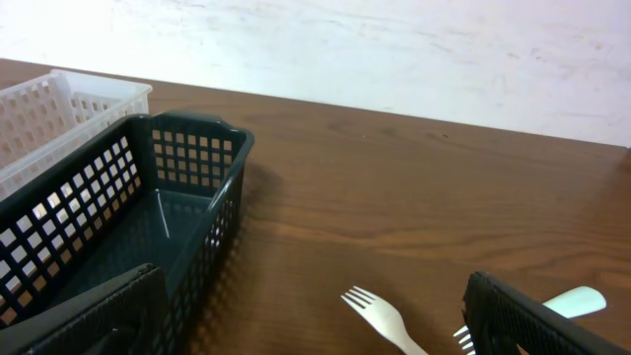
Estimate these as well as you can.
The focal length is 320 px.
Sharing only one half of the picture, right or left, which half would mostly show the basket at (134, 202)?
left
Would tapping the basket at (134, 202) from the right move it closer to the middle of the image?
no
